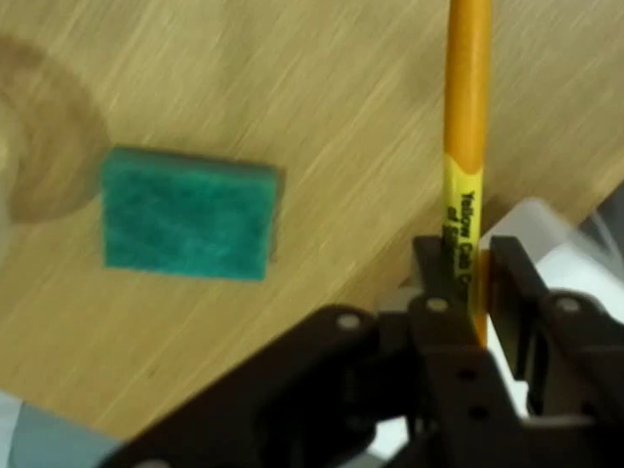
Can you tell how far pixel (x=265, y=116) is from the camera?
30.0 cm

Can you tell how far pixel (x=232, y=389) is from the camera?
10.3 cm

Can you tell how far pixel (x=47, y=420) is from the camera?
76.8 cm

Can you tell how far pixel (x=392, y=77) is from the camera?
29.1 cm

Can you tell how far pixel (x=146, y=445) is from the camera?
9.2 cm

Can you tell how far pixel (x=205, y=459) is from the camera?
8.9 cm

